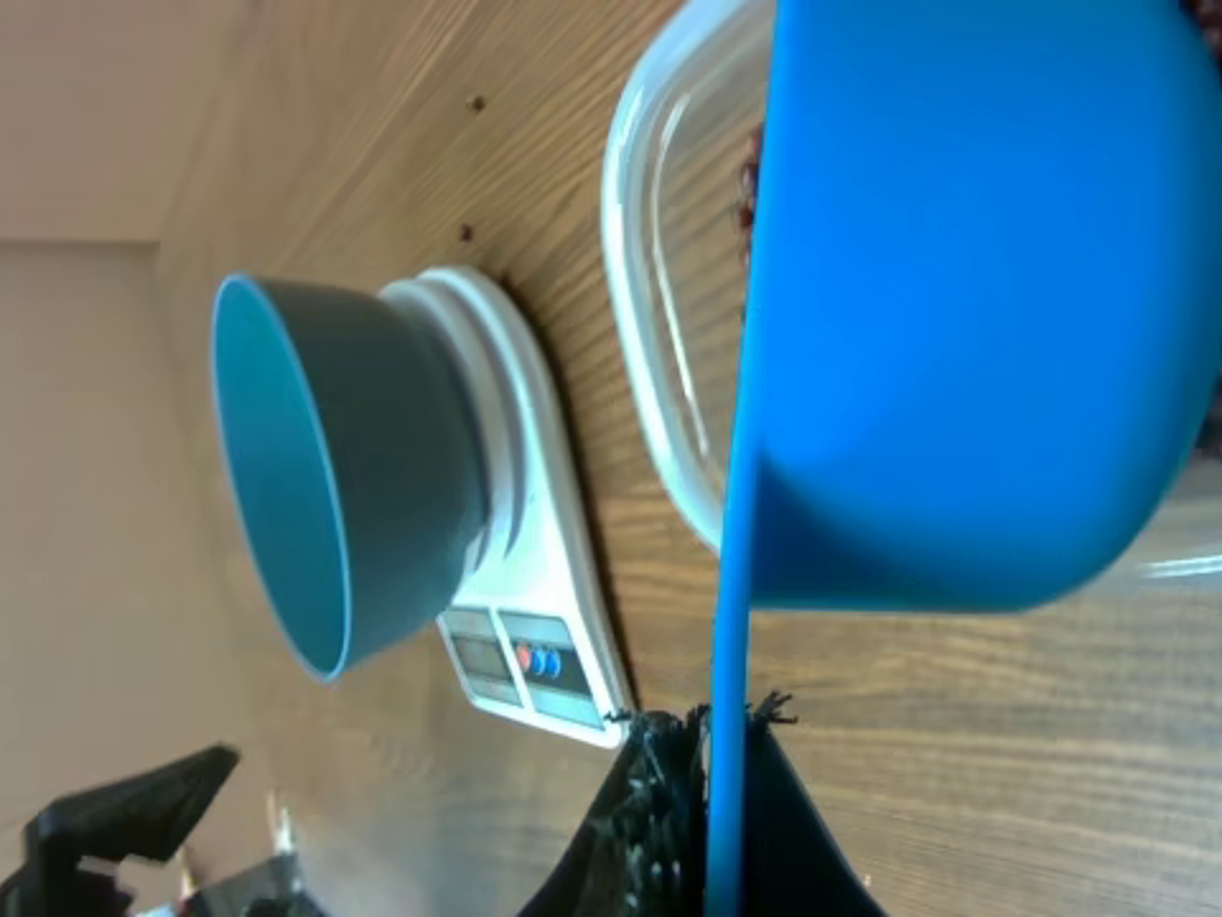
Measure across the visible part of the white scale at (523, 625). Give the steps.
Actual size ~ 21.9 cm
Edges: (438, 268), (552, 733)
Size in the image = sqrt((552 - 438)**2 + (733 - 268)**2) = 479 px
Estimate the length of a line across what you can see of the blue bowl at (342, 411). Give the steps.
Actual size ~ 13.7 cm
Edges: (307, 285), (401, 637)
Size in the image = sqrt((401 - 307)**2 + (637 - 285)**2) = 364 px
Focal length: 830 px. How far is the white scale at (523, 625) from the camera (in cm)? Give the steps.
Depth = focal length * actual size / size in the image = 830 * 21.9 / 479 = 37.9 cm
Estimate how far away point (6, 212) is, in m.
0.788
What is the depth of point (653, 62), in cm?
16.5
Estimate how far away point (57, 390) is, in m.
0.914
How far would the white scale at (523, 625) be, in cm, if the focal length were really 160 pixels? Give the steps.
Depth = focal length * actual size / size in the image = 160 * 21.9 / 479 = 7.3 cm
